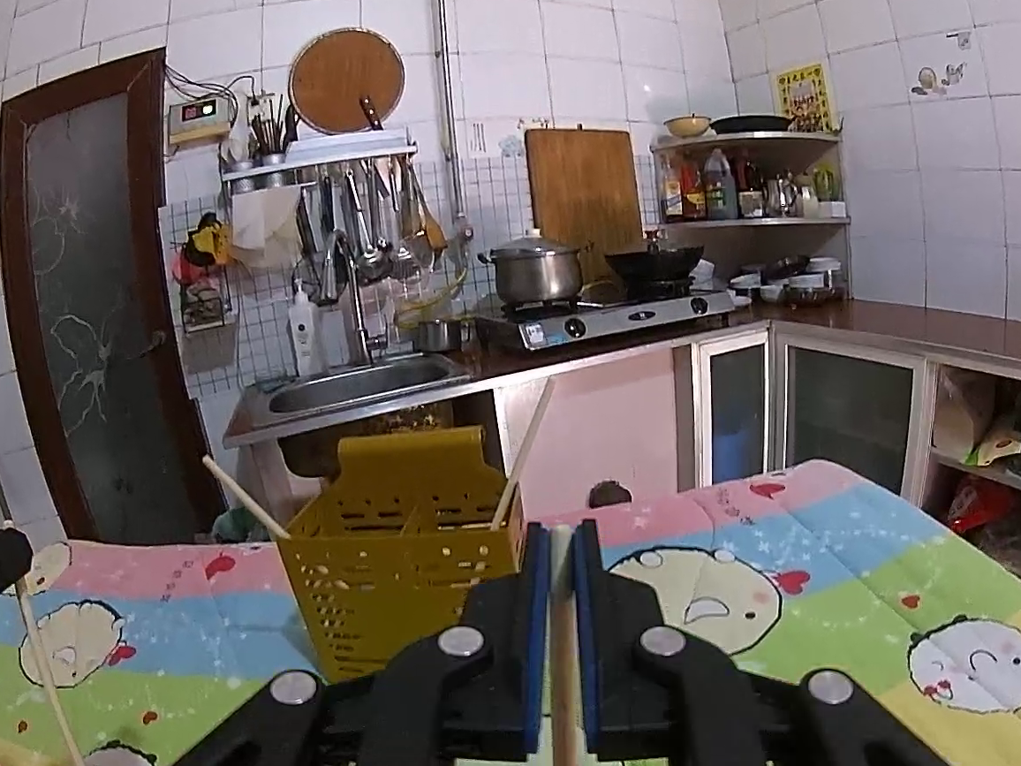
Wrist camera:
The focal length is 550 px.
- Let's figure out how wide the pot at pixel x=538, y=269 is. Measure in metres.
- Approx. 0.232 metres
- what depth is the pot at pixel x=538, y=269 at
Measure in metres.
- Approx. 1.423 metres
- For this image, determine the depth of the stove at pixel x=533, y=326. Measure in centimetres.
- Approx. 133.5 centimetres
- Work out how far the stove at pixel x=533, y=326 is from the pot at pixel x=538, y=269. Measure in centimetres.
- Approx. 18.6 centimetres
